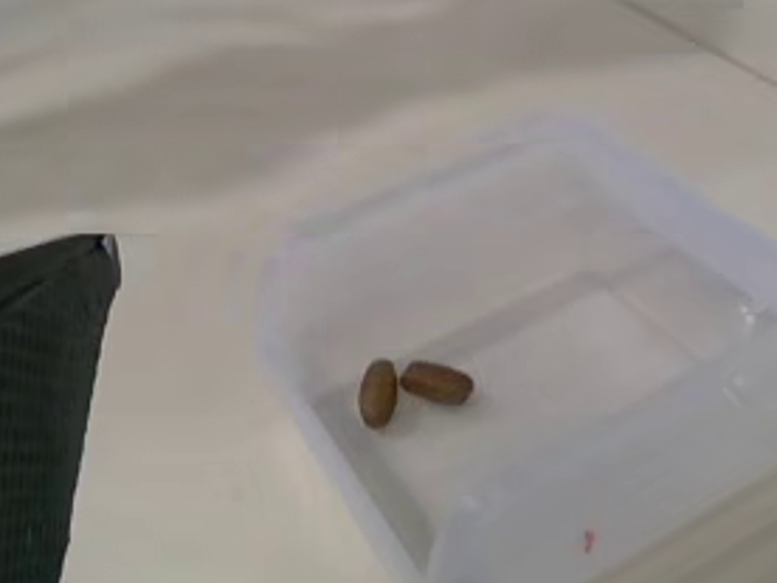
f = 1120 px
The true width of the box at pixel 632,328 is 13.1 centimeters.
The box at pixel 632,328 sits 29.1 centimeters from the camera.
